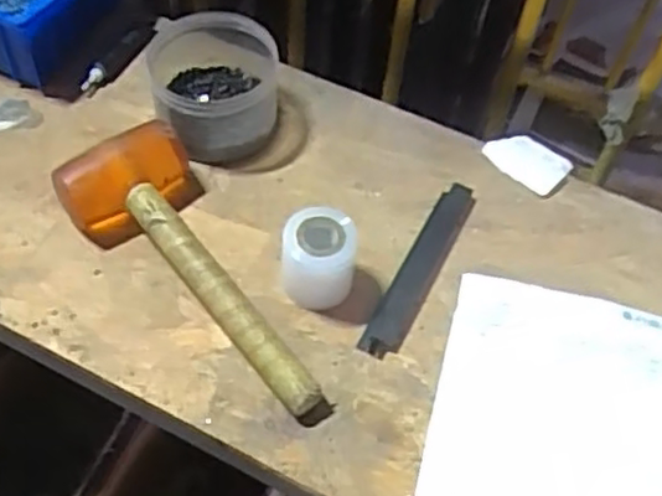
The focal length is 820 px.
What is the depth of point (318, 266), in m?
0.624
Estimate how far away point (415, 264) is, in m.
0.678
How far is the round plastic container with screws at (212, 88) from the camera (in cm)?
75.1
